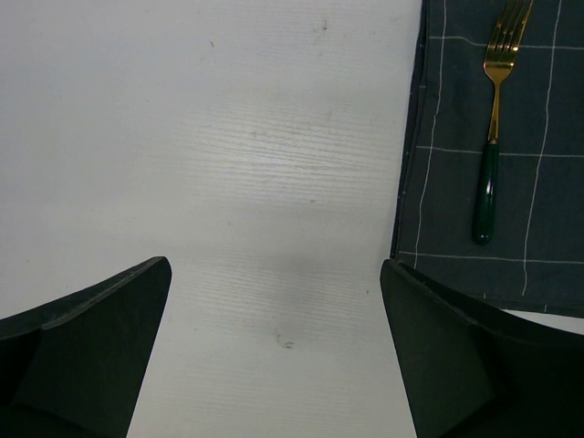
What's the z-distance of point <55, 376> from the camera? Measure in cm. 7.8 centimetres.
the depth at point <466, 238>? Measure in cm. 29.9 centimetres.
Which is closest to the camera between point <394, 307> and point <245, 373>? Point <394, 307>.
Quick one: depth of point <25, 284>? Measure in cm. 32.5 centimetres.
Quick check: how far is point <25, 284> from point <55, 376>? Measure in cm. 31.4 centimetres.
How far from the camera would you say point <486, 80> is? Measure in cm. 28.7 centimetres.
